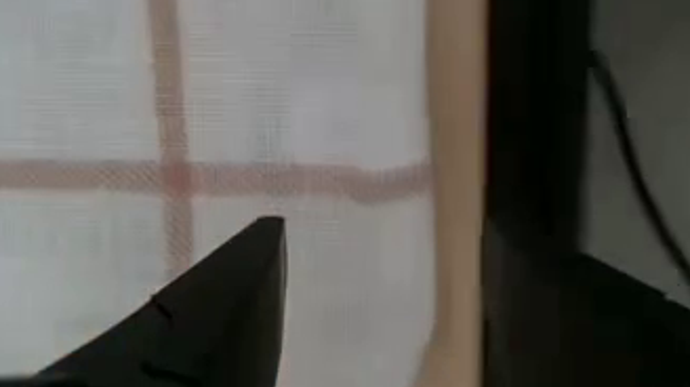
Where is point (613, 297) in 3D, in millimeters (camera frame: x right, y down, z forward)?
(30, 12, 78)

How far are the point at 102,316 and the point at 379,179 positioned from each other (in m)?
0.075

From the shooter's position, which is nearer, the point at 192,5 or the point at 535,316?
the point at 535,316

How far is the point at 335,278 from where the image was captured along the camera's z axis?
16.1cm

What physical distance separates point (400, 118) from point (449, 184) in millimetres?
18

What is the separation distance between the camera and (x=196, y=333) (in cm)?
6.7

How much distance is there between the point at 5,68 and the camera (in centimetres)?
14.9

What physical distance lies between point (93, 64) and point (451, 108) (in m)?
0.079

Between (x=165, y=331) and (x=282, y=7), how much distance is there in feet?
0.307

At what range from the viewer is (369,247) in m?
0.159

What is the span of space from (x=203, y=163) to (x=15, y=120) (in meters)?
0.044

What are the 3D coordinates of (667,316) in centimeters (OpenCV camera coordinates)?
(3.4, 1.3, 7.4)

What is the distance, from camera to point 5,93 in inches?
5.92

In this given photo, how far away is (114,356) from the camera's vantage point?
6.2 cm

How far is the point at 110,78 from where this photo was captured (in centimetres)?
14.9

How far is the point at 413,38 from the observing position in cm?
14.5

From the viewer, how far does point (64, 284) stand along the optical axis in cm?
16.3

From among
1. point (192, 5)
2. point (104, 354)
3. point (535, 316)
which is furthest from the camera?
point (192, 5)

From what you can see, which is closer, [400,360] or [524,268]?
[524,268]

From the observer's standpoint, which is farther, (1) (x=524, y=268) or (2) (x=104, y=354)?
(1) (x=524, y=268)

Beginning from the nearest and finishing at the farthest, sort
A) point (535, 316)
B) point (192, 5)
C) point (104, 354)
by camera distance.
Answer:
point (104, 354) → point (535, 316) → point (192, 5)

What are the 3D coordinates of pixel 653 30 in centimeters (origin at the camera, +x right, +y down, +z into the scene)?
(24.1, -12.8, 52.8)

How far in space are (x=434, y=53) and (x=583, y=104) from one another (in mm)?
33
